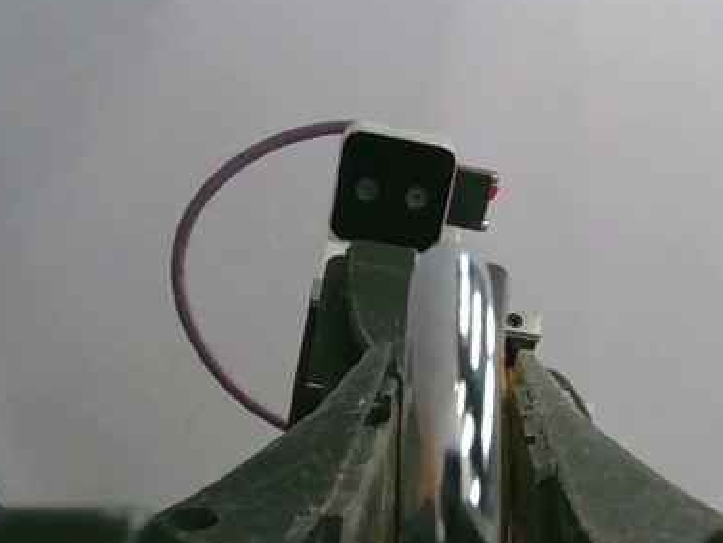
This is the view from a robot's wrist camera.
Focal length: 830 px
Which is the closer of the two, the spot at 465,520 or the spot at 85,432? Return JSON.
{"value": "spot at 465,520"}
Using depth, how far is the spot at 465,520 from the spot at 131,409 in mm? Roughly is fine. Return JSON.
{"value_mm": 773}
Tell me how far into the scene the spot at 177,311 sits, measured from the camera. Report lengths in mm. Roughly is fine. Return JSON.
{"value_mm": 828}
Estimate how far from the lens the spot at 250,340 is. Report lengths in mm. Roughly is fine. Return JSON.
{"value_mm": 826}
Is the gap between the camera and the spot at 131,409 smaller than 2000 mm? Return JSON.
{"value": true}
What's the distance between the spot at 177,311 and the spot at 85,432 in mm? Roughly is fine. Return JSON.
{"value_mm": 148}
